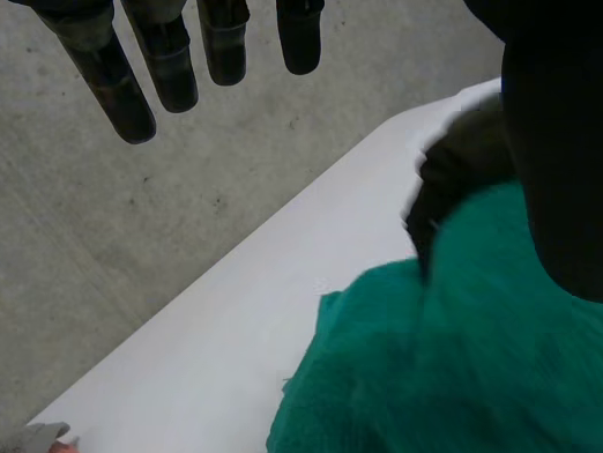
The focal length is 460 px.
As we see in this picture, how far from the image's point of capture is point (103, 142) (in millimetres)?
647

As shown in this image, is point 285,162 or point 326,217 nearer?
point 326,217

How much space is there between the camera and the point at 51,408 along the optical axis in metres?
0.576

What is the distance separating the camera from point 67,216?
2.027 feet

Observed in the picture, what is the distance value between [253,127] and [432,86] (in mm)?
498

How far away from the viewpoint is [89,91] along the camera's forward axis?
640mm

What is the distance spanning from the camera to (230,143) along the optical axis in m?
0.759

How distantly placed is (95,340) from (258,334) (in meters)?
0.317

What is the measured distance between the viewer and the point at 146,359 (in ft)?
1.763

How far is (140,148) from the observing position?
2.215 feet

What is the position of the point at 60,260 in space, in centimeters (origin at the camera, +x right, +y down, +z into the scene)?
(-32.2, 4.6, 61.0)

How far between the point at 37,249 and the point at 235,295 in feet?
0.888

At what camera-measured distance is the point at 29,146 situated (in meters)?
0.595

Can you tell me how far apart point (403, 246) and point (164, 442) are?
271 mm

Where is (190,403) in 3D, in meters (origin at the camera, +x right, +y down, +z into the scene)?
(-0.098, 0.156, 0.395)

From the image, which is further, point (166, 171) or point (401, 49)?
point (401, 49)

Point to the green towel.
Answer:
(463, 391)

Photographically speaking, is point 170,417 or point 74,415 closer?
point 170,417
